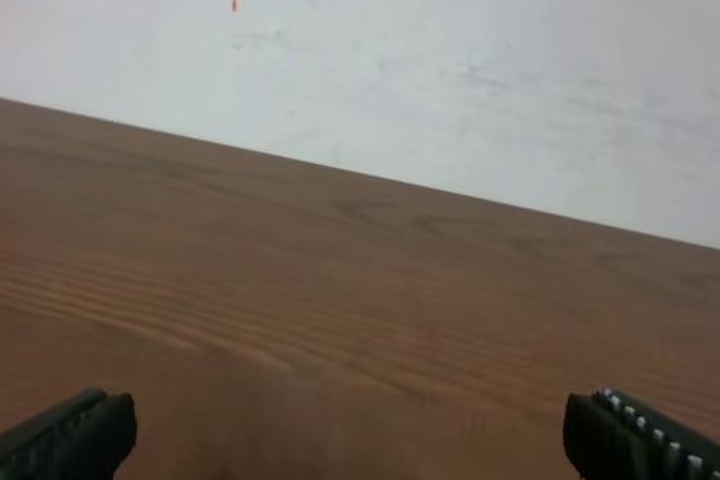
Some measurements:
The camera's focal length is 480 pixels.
Operator: If the end effector travels 100 millimeters straight along where it's pointed, does it stop short of the wooden side board at (351, 325)?
Robot: Yes.
